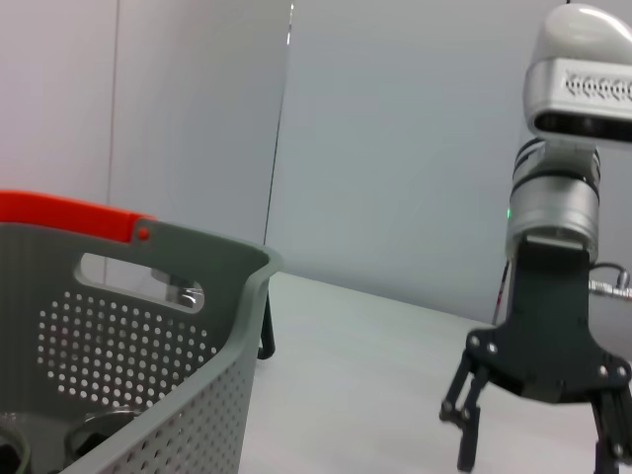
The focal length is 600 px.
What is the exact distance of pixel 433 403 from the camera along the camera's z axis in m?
0.620

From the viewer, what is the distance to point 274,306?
0.819m

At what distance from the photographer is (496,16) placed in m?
0.843

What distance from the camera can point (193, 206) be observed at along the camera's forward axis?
791mm

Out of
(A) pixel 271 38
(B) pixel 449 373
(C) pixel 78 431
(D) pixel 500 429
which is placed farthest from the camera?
(A) pixel 271 38

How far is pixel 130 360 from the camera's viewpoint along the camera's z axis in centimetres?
46.4

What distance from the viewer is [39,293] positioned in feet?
1.545

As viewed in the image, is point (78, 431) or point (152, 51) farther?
point (152, 51)

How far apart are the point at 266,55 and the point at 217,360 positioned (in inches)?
26.02

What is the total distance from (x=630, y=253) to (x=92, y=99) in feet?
2.384

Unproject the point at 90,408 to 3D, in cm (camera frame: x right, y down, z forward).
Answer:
(-17.3, 13.2, 48.0)

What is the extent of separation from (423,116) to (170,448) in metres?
0.709

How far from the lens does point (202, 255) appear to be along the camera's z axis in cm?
42.8

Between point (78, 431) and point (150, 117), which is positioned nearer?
point (78, 431)

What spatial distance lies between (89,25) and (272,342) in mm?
349

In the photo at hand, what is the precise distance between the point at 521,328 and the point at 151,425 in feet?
0.779

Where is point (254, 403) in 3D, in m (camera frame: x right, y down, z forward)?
(-0.052, 0.154, 0.571)

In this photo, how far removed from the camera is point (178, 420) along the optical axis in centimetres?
29.1

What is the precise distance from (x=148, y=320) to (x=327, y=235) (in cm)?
54.4

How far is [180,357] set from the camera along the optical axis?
0.448m

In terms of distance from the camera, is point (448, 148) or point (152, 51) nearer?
point (152, 51)

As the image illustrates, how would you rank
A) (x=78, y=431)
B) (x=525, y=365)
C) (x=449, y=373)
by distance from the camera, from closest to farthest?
(x=525, y=365)
(x=78, y=431)
(x=449, y=373)

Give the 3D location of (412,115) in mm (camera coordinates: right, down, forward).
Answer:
(153, -188, 898)
